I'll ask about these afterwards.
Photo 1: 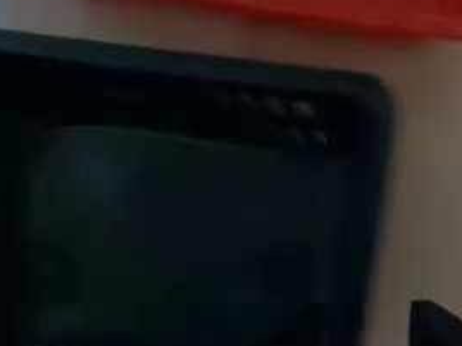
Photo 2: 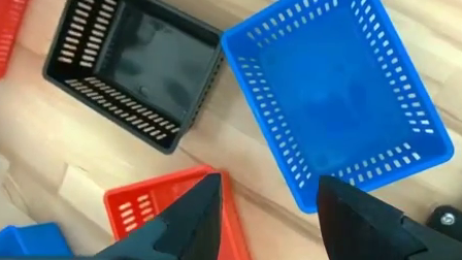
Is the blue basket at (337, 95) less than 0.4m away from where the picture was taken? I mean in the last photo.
Yes.
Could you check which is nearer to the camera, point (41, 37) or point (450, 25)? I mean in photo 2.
Point (450, 25).
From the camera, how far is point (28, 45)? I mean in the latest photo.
0.400m.
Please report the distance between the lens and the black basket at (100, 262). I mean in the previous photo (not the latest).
0.302m.
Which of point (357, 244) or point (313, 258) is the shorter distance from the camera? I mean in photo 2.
Point (357, 244).
